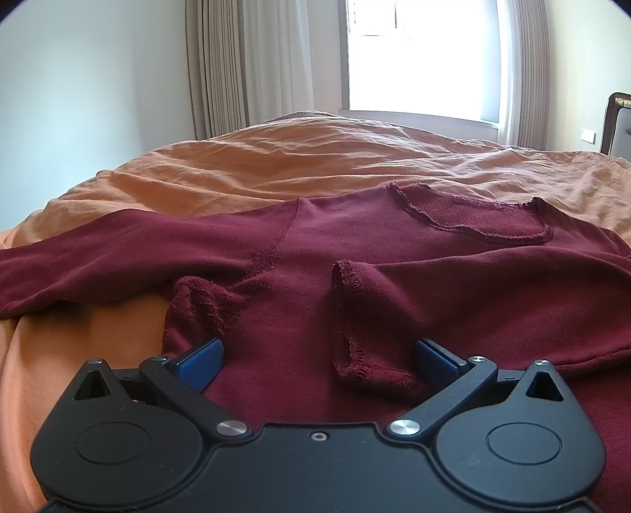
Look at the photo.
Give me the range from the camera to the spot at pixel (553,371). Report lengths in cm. 7.3
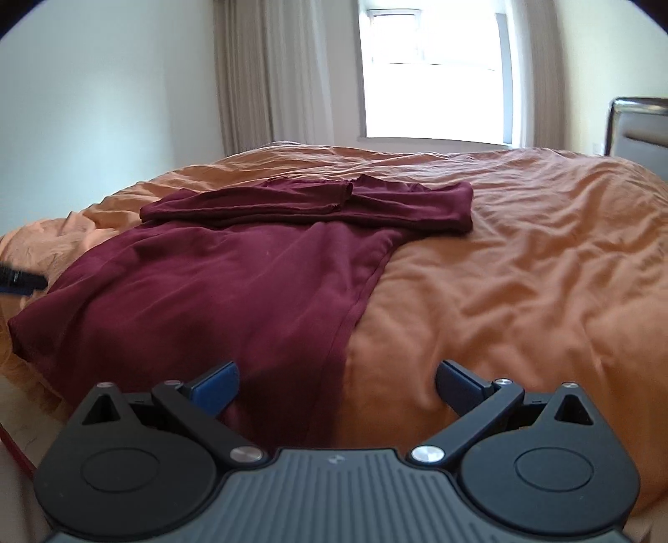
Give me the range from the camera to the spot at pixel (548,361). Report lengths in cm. 13.4
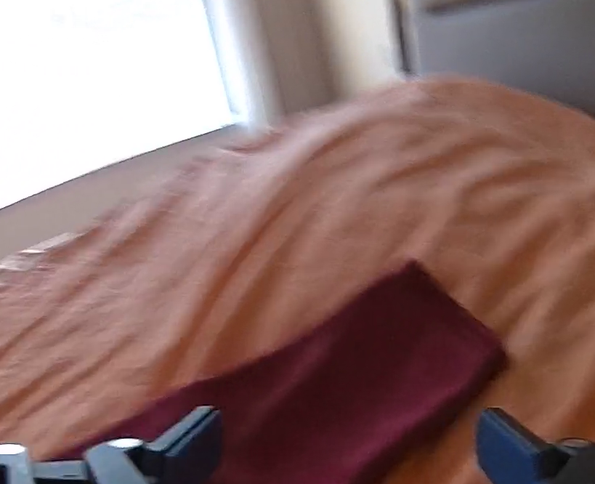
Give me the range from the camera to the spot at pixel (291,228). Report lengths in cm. 37.2
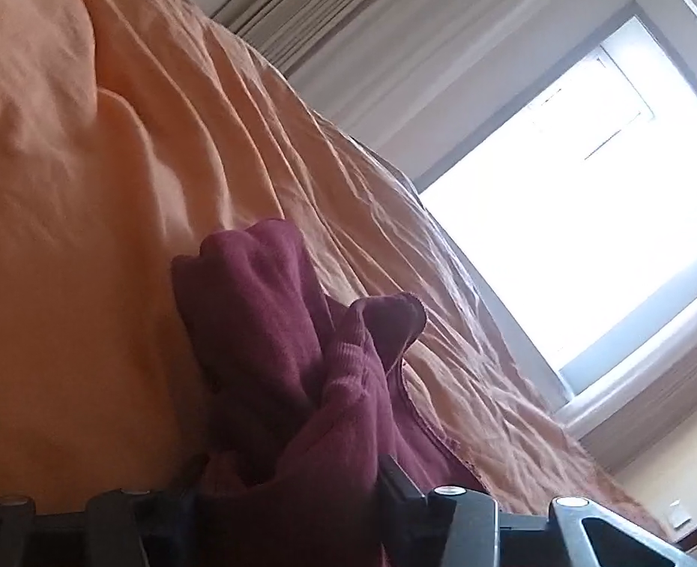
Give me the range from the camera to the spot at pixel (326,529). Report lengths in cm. 11.3
